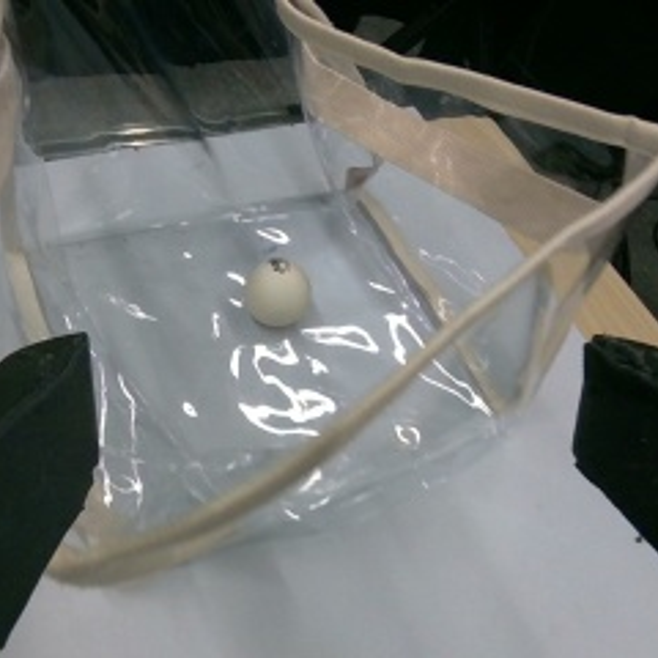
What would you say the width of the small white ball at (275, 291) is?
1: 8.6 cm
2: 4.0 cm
2
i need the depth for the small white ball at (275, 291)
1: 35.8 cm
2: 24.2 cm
1
